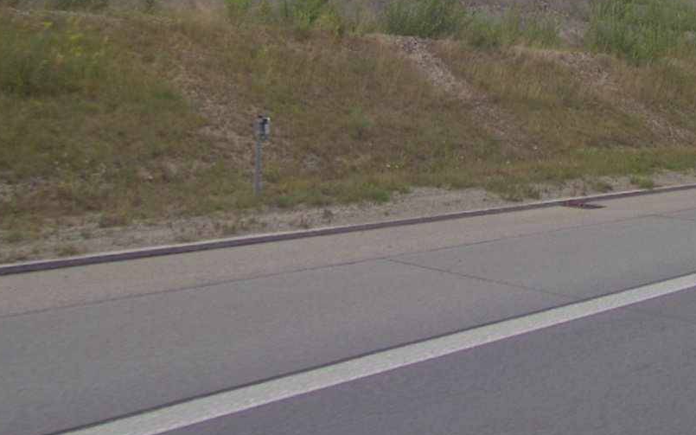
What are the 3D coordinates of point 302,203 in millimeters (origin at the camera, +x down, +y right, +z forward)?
(-175, -566, 10945)

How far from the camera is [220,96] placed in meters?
13.4

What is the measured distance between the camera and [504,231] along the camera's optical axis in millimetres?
9950

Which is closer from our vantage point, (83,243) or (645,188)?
(83,243)

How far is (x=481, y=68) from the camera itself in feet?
60.2

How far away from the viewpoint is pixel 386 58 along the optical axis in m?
17.1

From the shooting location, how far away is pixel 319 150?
13.0 metres

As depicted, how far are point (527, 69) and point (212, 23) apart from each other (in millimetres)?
7782

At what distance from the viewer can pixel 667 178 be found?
15.1 m

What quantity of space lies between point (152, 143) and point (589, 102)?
36.9 ft

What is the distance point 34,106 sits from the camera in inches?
443

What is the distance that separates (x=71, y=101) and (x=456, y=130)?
6.81 m

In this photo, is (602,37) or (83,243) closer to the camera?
(83,243)

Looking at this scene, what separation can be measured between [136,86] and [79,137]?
1817 mm

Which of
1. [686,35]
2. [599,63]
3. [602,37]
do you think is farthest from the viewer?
[686,35]

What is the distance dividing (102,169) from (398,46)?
8798 mm

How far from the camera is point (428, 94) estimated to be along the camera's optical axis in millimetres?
16348

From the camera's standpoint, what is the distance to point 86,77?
486 inches

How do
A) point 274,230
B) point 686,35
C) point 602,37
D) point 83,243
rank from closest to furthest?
point 83,243 → point 274,230 → point 602,37 → point 686,35

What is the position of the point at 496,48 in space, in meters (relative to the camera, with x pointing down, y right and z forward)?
(-3.86, 3.56, 20.07)

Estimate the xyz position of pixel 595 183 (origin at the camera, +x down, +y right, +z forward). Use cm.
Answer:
(-52, 404, 1386)

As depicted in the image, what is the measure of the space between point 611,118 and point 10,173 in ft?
42.9
